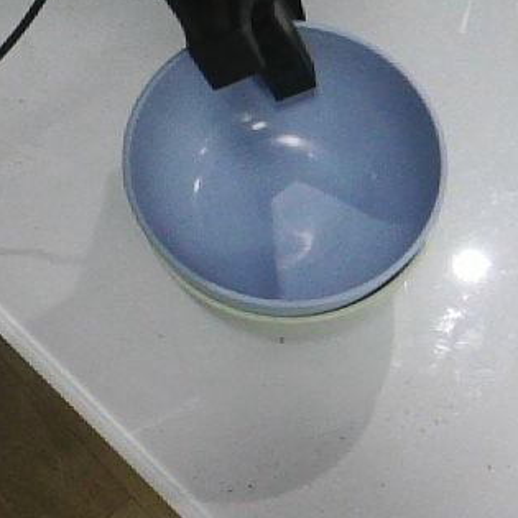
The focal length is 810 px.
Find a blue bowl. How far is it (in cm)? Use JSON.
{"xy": [286, 206], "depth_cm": 41.2}
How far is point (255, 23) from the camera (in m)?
0.337
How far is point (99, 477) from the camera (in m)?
1.114
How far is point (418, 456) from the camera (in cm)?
37.9
